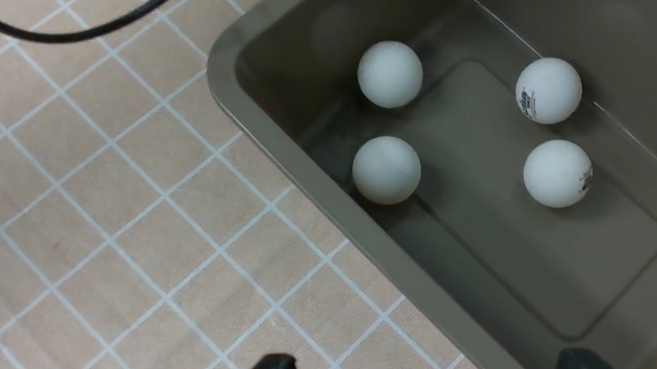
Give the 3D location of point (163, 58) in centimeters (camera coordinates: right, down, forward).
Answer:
(-10.4, -8.0, 47.4)

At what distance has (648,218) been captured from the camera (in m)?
0.425

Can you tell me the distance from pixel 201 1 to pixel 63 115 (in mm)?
116

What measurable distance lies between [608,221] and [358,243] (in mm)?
185

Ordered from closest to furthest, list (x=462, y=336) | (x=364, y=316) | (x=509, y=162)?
(x=462, y=336), (x=364, y=316), (x=509, y=162)

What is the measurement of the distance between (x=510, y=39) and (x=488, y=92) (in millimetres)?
45

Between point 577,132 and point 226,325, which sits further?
point 577,132

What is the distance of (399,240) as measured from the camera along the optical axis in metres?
0.422

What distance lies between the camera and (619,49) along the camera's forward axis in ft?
1.365

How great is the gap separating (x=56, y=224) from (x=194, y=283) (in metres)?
0.088

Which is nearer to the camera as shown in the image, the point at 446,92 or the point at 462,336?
the point at 462,336

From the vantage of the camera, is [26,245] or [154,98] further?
[154,98]

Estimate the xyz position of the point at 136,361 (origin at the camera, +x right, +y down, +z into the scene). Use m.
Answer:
(-0.104, 0.097, 0.399)

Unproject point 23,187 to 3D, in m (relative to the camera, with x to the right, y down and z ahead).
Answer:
(-0.177, 0.002, 0.440)

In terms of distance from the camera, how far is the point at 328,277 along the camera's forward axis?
0.415 metres

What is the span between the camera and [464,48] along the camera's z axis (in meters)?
0.471

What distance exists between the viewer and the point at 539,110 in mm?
425

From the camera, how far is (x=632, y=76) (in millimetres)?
419

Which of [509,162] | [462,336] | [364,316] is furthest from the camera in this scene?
[509,162]

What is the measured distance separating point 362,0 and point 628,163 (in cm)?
19.5

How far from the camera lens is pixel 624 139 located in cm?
44.4

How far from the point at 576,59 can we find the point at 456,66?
0.077 meters

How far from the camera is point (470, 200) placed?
1.410 ft
